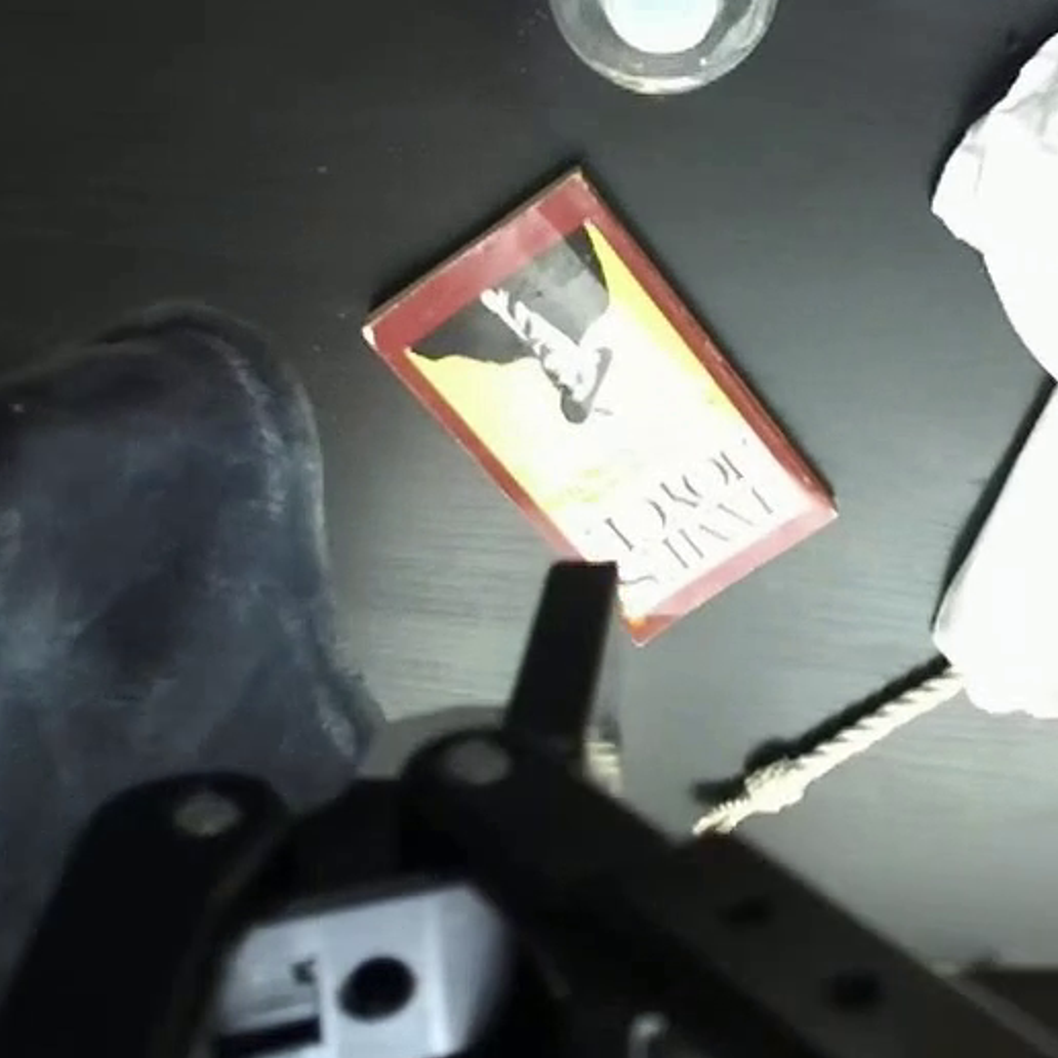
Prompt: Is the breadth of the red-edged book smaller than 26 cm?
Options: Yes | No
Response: Yes

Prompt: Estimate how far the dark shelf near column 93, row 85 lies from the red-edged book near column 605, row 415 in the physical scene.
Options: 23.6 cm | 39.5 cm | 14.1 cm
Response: 23.6 cm

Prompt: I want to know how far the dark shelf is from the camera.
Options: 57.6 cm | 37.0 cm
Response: 57.6 cm

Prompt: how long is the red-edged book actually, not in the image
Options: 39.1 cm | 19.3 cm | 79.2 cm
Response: 19.3 cm

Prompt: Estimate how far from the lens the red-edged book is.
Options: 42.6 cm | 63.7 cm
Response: 63.7 cm

